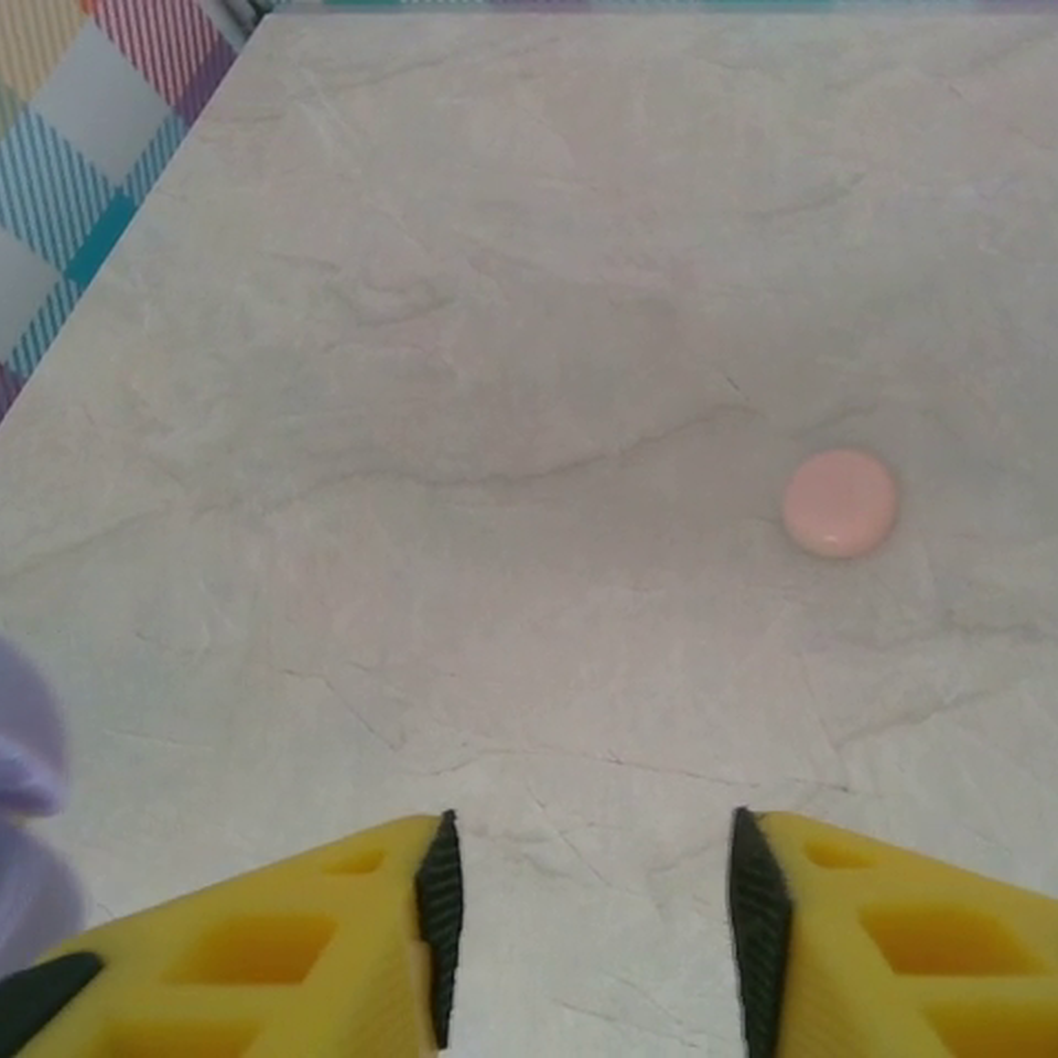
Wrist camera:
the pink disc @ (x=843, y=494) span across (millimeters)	48
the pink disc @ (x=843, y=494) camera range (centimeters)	37.5
